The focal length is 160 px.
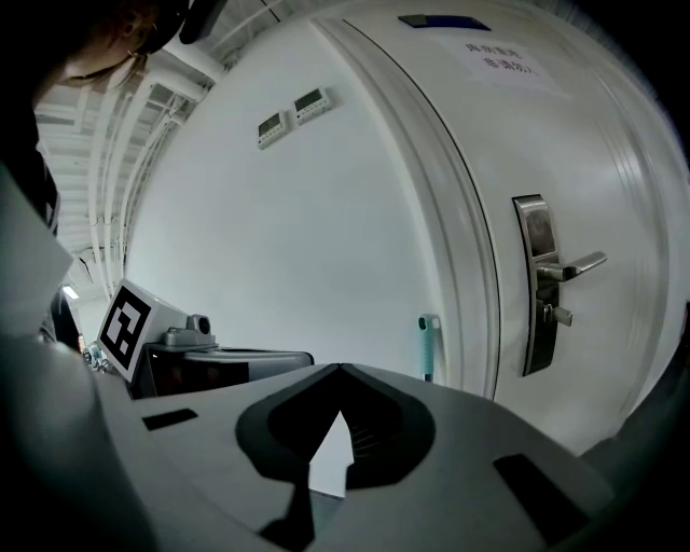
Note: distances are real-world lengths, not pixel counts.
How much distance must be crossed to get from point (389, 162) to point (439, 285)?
22.4 cm

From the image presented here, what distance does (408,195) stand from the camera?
0.793ft

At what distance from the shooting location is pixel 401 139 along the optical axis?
0.675 feet

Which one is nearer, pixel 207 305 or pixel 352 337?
pixel 352 337

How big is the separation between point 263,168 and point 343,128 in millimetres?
206

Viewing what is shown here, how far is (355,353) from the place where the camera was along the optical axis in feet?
1.00

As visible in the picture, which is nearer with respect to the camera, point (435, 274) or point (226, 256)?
point (435, 274)

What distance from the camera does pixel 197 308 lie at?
50.4cm

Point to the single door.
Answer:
(562,162)

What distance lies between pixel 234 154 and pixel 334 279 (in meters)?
0.48

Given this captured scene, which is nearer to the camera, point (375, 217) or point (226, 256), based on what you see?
point (375, 217)

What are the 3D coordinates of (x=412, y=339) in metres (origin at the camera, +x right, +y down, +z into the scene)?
(0.120, 0.110, 0.270)

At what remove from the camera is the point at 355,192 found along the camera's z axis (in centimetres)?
27.2

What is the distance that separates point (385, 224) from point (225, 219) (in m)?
0.43

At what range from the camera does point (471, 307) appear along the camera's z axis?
0.706 ft

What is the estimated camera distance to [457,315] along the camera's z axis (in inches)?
8.58

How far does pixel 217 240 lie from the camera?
0.41m

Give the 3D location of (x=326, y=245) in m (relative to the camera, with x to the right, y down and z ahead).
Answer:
(-0.035, -0.061, 0.300)
